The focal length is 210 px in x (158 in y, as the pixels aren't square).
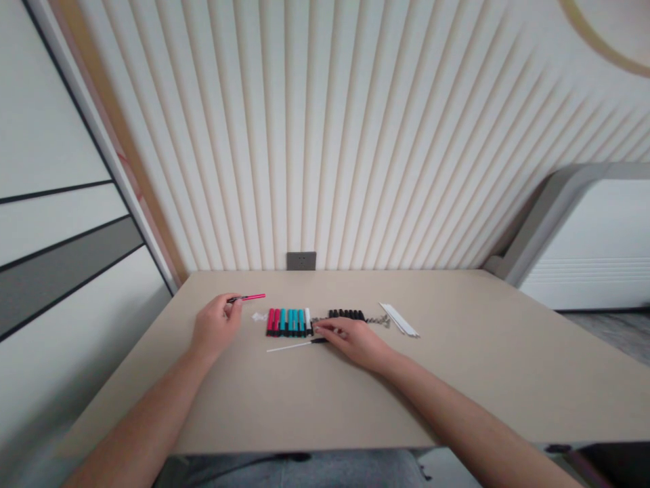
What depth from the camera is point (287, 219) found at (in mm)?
558

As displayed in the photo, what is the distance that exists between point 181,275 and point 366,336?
1.938 feet

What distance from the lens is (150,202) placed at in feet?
1.527

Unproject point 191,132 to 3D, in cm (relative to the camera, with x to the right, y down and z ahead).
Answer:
(-26.6, -29.5, 38.8)

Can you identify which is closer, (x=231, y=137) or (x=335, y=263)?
(x=231, y=137)

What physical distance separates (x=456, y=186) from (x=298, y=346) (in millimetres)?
610

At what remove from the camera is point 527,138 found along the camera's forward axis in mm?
536

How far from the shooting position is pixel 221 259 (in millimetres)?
606

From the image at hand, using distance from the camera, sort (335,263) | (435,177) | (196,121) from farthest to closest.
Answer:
(335,263)
(435,177)
(196,121)

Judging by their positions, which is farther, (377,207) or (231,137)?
(377,207)

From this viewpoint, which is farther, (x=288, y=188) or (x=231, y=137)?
(x=288, y=188)

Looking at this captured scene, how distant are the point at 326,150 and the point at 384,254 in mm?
423

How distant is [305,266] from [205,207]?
14.26 inches

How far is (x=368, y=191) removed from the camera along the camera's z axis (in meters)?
0.546

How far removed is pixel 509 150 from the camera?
0.547 metres

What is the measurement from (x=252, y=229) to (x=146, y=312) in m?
0.403

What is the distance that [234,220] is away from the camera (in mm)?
531

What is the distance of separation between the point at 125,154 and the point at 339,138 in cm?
45.2

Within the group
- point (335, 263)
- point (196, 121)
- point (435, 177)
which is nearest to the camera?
point (196, 121)

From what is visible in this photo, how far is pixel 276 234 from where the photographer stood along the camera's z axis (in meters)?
0.584

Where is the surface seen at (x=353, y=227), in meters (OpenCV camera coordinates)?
(0.076, -0.061, 0.610)

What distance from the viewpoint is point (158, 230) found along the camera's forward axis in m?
0.513

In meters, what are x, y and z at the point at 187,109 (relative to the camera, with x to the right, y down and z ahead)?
(-0.259, -0.336, 0.363)
